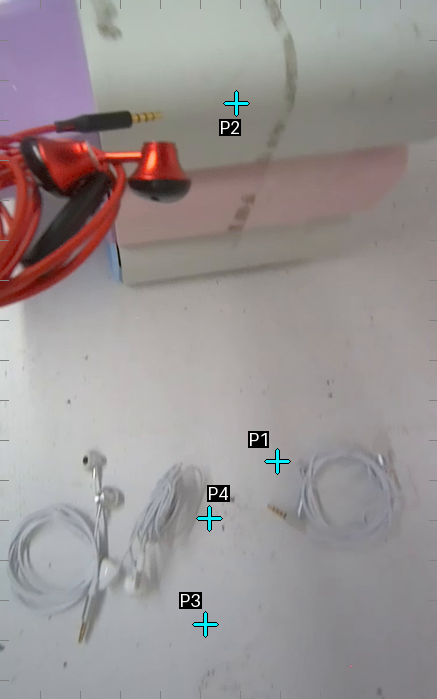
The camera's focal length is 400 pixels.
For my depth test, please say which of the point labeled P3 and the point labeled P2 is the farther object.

point labeled P3

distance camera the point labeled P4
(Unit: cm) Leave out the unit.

33.2

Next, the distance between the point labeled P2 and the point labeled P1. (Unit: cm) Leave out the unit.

27.5

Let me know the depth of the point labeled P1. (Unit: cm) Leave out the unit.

35.3

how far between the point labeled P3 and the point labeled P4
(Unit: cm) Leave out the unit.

6.8

